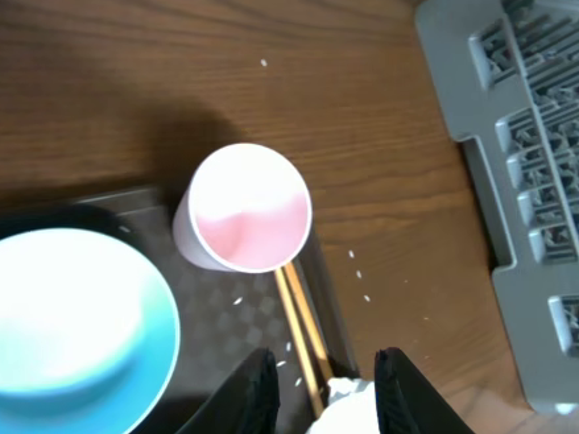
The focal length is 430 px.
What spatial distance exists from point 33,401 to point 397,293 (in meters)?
0.29

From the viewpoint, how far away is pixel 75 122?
0.30 metres

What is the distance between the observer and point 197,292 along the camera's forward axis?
1.023 ft

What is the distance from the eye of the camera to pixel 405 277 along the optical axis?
0.41m

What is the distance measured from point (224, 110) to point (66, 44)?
0.381 ft

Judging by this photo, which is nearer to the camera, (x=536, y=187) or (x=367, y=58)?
(x=536, y=187)

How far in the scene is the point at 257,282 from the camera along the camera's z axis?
1.094 feet

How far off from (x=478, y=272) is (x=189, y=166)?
32.6cm

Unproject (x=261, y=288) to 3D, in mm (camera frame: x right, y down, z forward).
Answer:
(-21, 55, 335)

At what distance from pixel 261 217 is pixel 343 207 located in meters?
0.11

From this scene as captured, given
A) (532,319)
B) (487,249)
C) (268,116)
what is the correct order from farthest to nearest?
(487,249) > (532,319) > (268,116)

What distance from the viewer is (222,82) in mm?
360

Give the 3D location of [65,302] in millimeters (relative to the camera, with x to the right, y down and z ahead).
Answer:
(-137, 53, 275)

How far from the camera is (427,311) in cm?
41.2

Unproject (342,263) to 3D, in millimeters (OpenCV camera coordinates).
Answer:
(47, 41, 377)

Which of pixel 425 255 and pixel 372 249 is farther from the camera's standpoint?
pixel 425 255

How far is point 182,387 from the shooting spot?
0.29 m

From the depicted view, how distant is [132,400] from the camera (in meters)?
0.25

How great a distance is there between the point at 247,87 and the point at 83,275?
0.20 metres

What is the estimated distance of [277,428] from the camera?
1.045 feet

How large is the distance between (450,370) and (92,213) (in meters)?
0.35

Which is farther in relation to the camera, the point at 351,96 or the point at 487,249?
the point at 487,249

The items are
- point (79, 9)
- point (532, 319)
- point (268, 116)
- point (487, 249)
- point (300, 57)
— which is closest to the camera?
point (79, 9)
